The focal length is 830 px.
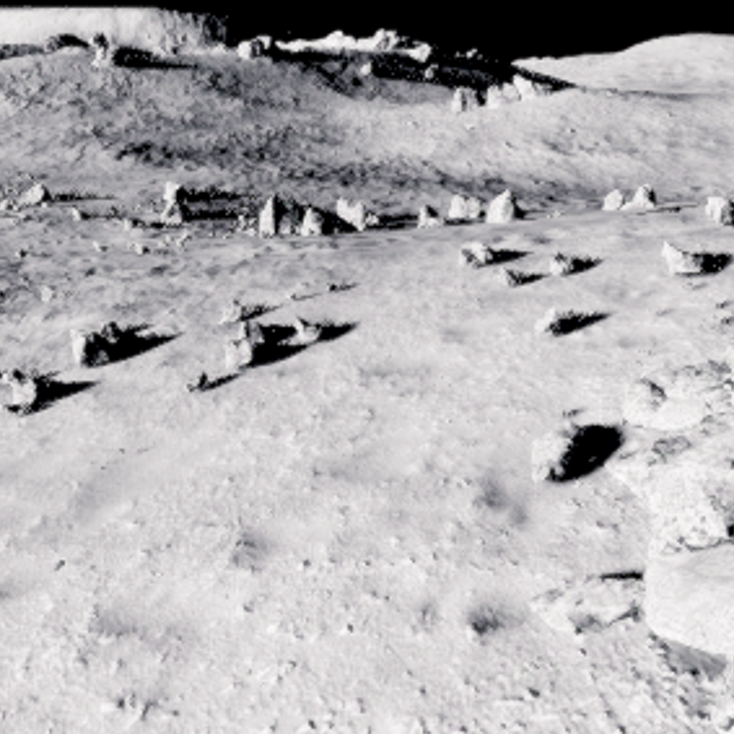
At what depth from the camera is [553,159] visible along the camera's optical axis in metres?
68.1

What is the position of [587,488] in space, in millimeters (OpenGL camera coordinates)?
(1655, -912, -5956)

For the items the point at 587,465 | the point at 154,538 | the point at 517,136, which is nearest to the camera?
the point at 587,465

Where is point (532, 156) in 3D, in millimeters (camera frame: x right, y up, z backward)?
(14191, 17324, -69856)

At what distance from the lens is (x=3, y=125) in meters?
86.2

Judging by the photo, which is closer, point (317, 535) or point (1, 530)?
point (317, 535)

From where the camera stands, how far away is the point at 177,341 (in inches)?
505

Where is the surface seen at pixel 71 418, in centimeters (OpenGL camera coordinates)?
(-342, -68, -1073)

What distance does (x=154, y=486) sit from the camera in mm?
8255

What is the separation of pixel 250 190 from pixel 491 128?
3316cm

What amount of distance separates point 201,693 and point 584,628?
2.44m

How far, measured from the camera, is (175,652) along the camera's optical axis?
5.73m

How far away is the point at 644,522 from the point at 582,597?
99 cm

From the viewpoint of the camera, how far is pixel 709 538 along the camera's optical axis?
4570 mm

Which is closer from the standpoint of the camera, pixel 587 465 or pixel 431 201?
pixel 587 465

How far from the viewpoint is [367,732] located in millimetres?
4518

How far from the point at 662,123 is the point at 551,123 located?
1024 cm

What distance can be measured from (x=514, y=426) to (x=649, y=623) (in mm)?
3120

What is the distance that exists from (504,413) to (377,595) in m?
2.57

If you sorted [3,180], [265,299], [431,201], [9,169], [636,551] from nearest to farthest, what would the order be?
[636,551]
[265,299]
[431,201]
[3,180]
[9,169]

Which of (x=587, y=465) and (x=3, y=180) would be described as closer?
(x=587, y=465)

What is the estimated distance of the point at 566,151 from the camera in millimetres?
70142

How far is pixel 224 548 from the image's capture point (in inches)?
267
